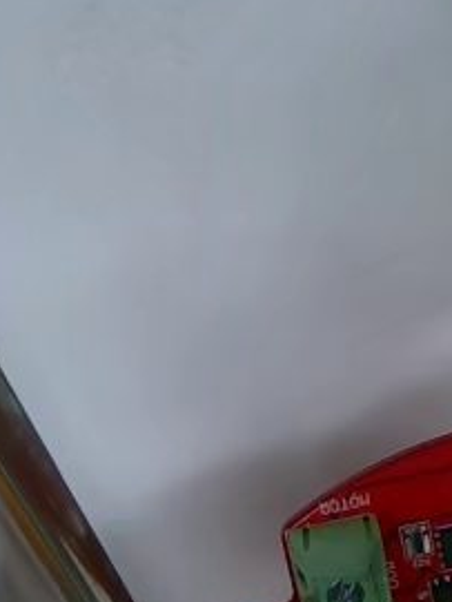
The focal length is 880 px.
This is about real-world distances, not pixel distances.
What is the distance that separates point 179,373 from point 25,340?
0.072 ft

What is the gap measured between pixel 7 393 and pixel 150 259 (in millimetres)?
28

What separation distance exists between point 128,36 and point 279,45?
19mm

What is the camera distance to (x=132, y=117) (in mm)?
117

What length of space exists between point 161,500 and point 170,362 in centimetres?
2.3

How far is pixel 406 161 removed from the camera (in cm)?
12.1

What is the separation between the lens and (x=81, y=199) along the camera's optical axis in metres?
0.120

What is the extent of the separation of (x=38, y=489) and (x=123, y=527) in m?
0.014

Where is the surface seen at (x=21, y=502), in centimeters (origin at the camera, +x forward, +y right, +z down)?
(13.2, -3.1, 3.0)

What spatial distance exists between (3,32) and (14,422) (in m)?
0.054

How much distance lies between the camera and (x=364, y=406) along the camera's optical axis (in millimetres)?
132

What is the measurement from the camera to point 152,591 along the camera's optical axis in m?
0.139

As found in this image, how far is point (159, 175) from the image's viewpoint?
0.392 feet

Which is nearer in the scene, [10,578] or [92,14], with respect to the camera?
[92,14]

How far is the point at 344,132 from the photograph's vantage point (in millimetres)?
119

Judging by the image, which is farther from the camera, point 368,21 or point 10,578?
point 10,578

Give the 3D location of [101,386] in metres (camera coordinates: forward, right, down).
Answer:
(0.128, -0.018, 0.013)

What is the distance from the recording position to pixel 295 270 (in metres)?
0.125

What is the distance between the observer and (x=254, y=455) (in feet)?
0.436

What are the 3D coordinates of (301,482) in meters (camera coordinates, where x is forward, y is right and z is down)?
(0.135, 0.012, 0.028)
